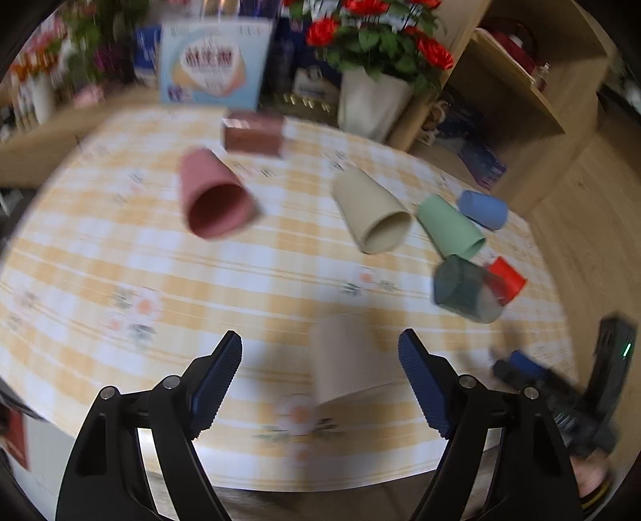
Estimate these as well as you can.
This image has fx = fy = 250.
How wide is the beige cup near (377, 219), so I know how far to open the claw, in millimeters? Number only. 65
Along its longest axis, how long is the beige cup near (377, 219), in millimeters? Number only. 123
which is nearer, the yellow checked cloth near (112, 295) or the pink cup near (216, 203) yellow checked cloth
